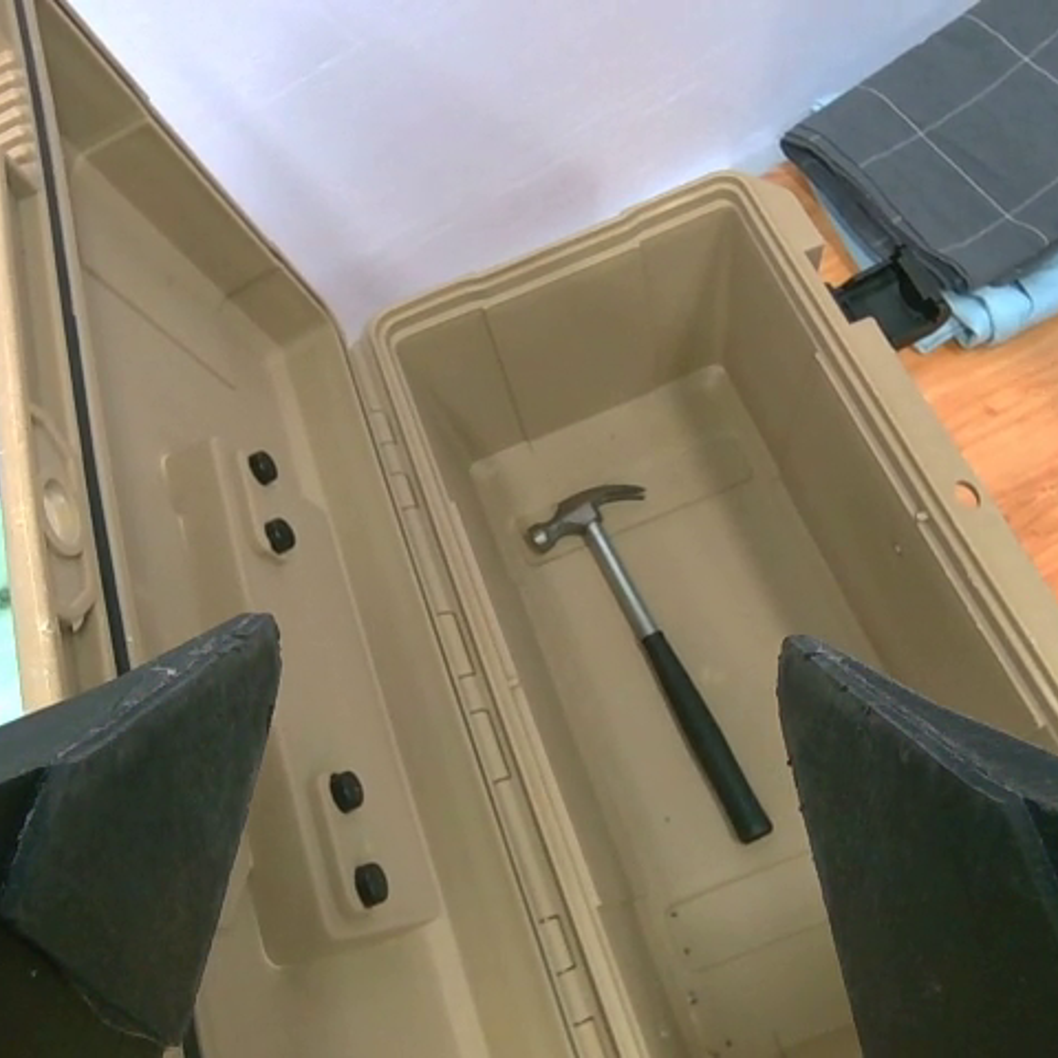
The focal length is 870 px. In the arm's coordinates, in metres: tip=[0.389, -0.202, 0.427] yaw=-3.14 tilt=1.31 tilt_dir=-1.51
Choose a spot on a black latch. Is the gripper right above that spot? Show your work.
Black latch: at (898, 292)
Spot straight below the gripper: (652, 848)
Error right in the picture ≈ 0.151 m
Error up in the picture ≈ 0.280 m
Picture right, in the arm's axes = (cos(yaw), sin(yaw)) = (cos(-3.14), sin(-3.14)) = (-1.000, -0.002)
Picture up, in the arm's axes = (-sin(yaw), cos(yaw)) = (0.002, -1.000)
Move = error right · picture right + error up · picture up = 0.151 · (-1.000, -0.002) + 0.280 · (0.002, -1.000) = (-0.150, -0.280) m
Target = tip + move = (0.389, -0.202) + (-0.150, -0.280) = (0.239, -0.482) m
Length of the move = √((-0.150)² + (-0.280)²) = 0.318 m
Lined up (within 0.02 m)? 0.318 ≥ 0.02, so no
